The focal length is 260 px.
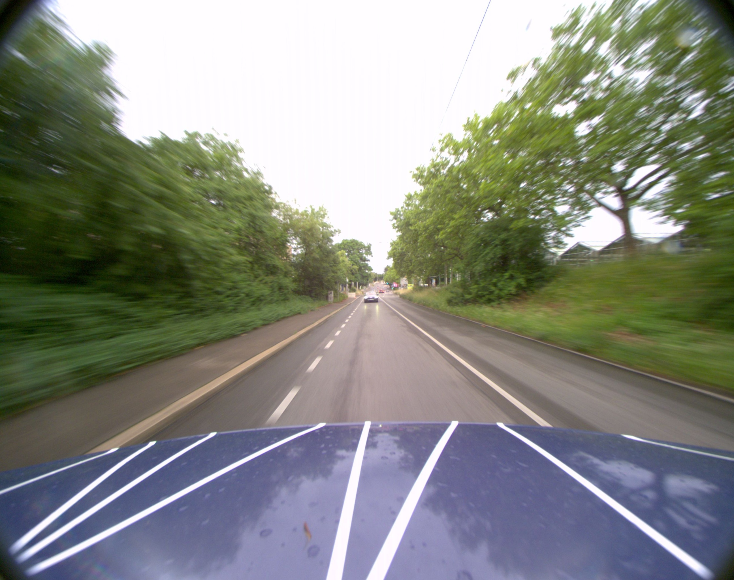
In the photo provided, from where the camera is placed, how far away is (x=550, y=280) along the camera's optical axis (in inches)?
529

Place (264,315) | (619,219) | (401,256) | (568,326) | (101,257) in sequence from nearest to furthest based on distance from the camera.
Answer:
(101,257), (568,326), (264,315), (619,219), (401,256)

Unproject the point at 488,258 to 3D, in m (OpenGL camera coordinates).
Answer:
(6.49, 1.84, -13.87)

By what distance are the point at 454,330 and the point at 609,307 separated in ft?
16.9

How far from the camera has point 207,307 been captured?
26.4ft

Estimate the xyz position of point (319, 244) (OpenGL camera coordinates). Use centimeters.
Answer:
(-438, 429, -2283)

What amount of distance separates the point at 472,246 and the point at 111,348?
15.2 meters

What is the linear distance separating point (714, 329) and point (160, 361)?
11884mm

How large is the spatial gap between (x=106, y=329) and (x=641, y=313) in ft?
43.2

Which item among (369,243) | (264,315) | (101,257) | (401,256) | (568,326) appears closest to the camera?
(101,257)

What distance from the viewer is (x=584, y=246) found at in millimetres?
34008

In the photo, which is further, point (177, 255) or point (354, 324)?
point (354, 324)

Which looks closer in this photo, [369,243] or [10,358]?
[10,358]

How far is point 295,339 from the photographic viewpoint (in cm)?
847

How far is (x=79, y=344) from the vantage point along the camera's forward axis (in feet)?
14.5

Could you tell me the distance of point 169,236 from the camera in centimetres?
563

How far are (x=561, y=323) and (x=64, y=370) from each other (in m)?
11.9

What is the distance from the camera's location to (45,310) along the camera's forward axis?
13.3 feet

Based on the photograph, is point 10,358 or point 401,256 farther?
point 401,256

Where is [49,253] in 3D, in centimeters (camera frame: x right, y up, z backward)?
(-641, 79, -518)

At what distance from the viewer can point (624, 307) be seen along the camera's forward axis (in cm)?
851

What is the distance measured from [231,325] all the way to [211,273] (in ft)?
7.73

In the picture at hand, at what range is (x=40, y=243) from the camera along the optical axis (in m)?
5.77
